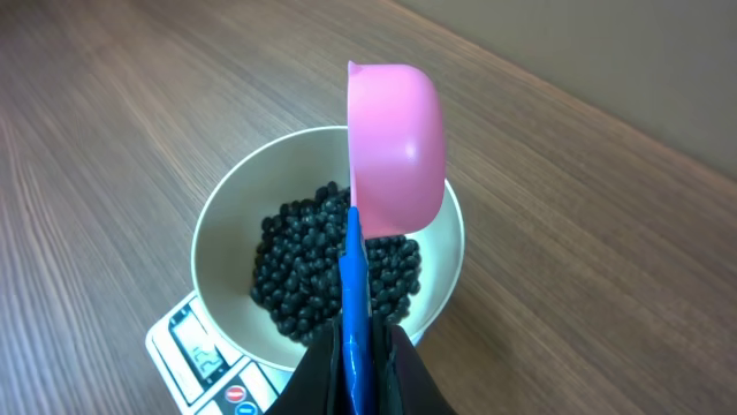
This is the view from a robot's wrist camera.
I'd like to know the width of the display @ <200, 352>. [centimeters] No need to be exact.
Approximately 2 centimeters
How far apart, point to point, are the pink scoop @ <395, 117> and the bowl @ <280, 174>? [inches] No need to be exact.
Approximately 7 inches
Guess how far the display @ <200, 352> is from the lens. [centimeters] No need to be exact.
Approximately 28 centimeters
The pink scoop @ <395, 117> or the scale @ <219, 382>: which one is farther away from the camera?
The scale
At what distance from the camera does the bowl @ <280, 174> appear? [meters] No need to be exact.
Approximately 0.29 meters
